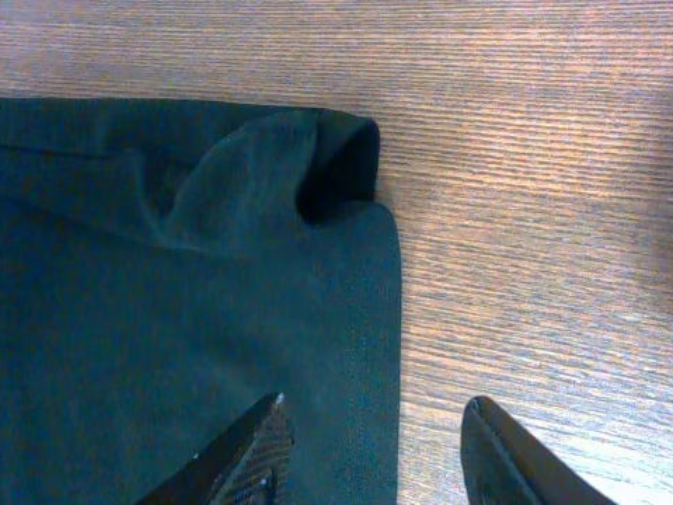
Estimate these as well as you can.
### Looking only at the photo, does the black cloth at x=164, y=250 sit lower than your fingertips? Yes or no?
No

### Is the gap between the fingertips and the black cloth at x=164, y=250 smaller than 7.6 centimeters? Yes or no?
No

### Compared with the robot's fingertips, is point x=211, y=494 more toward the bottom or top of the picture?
Bottom

